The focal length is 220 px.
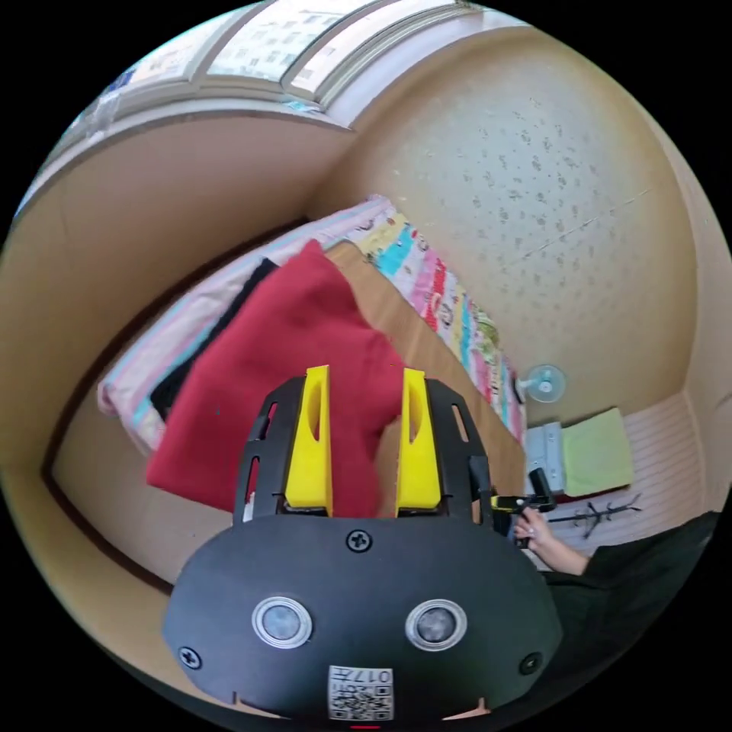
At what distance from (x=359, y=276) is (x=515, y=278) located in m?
1.140

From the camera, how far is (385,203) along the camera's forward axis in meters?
1.018

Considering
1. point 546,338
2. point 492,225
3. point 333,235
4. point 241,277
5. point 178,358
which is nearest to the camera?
point 178,358

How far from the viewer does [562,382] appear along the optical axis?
1.224 meters

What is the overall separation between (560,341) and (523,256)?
2.508 ft

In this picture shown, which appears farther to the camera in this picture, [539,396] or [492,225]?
[539,396]

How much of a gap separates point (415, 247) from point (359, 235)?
0.456m

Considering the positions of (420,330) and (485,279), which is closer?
(420,330)

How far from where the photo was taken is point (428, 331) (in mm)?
851

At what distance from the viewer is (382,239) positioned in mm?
864

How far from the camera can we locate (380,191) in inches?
40.76

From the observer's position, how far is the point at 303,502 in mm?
61

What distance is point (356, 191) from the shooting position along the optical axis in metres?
1.070

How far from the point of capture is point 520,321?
133.6 centimetres

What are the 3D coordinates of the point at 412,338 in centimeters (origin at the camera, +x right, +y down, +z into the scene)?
(15.9, -12.6, 75.9)

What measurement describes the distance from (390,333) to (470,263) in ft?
3.212

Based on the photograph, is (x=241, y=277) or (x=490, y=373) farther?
(x=490, y=373)

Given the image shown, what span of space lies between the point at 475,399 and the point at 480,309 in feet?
2.571

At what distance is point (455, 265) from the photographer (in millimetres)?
1251

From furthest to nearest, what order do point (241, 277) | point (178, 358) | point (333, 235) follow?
point (333, 235) > point (241, 277) > point (178, 358)

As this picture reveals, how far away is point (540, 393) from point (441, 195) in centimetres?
155.6

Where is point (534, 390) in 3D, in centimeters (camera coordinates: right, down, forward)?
(132.1, 13.8, 140.7)

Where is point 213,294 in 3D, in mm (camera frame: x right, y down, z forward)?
(-330, -168, 374)
